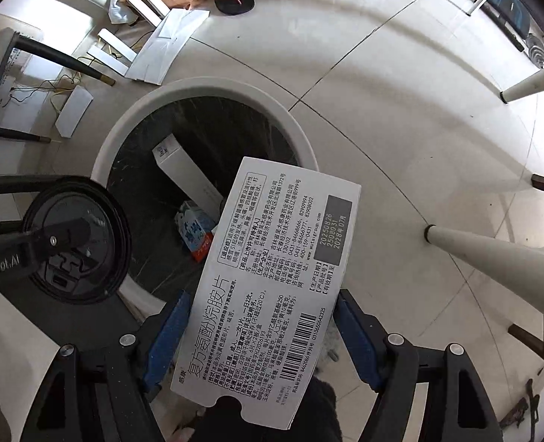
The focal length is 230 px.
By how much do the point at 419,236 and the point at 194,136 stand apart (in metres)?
0.44

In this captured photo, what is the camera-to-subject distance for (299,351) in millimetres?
100

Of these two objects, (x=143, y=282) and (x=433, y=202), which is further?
(x=433, y=202)

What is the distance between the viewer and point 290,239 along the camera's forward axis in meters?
0.11

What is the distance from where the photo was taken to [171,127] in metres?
0.23

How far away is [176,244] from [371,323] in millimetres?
305

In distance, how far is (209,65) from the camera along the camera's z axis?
0.42 metres

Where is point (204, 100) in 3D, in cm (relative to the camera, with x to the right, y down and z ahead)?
(-6.6, -12.1, 20.3)

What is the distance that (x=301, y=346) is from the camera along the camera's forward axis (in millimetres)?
101

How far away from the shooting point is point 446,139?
37.2cm

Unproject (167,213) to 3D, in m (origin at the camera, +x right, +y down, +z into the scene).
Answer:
(-0.156, -0.012, 0.324)

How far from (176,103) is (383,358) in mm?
259

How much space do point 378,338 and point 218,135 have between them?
25.4 centimetres

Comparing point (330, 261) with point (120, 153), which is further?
point (120, 153)

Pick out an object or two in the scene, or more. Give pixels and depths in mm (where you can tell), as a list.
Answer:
- black lid (75, 239)
- white medicine box (273, 277): 106 mm

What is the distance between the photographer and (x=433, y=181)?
387 mm

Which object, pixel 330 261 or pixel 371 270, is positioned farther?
pixel 371 270

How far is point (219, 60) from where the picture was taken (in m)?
0.42
